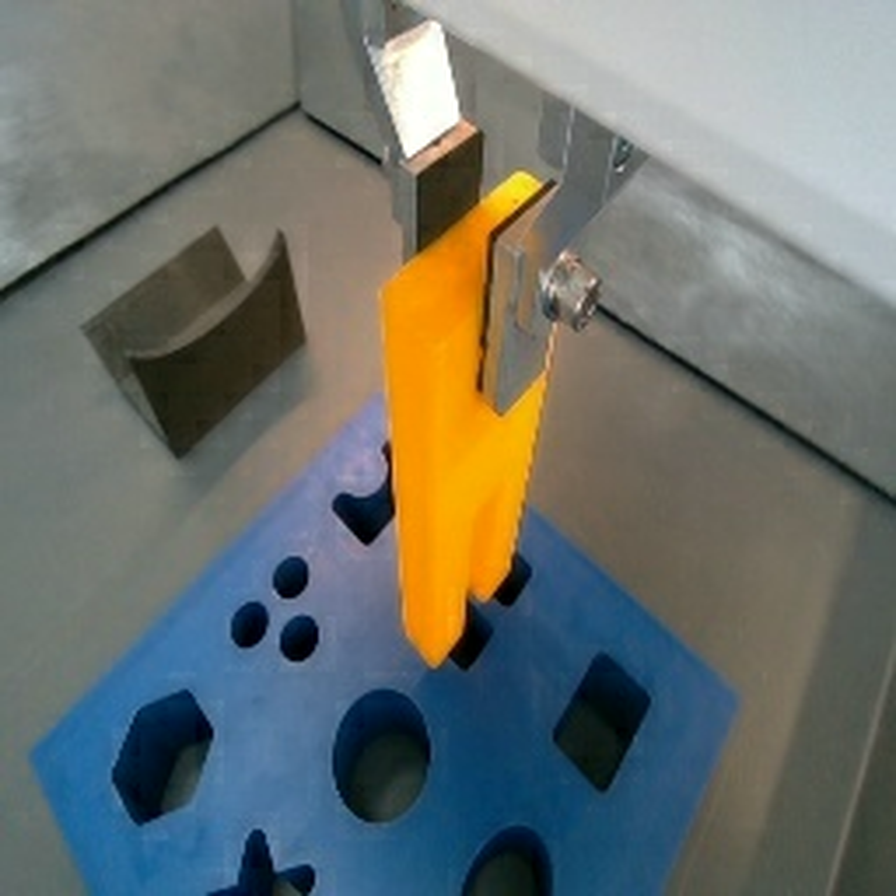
Tell me the width of the dark grey notched block near (190, 341) in the real world. In centimetres, please.
It's about 14.1 centimeters across.

